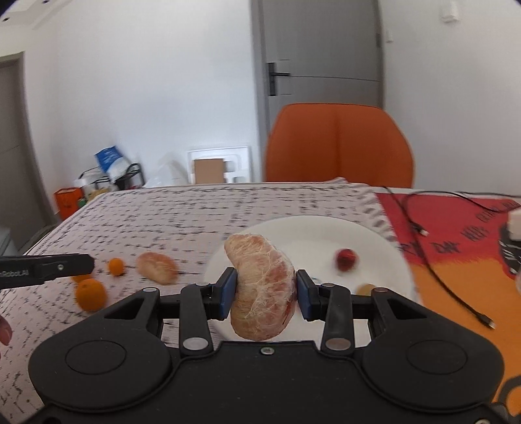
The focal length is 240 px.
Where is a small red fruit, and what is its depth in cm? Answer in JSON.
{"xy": [346, 258], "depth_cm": 25.3}
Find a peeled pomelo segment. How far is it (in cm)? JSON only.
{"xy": [262, 287], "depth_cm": 11.8}
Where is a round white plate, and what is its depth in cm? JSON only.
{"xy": [374, 241], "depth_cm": 25.7}
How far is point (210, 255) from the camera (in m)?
0.309
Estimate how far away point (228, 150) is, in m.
1.684
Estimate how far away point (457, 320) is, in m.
0.184
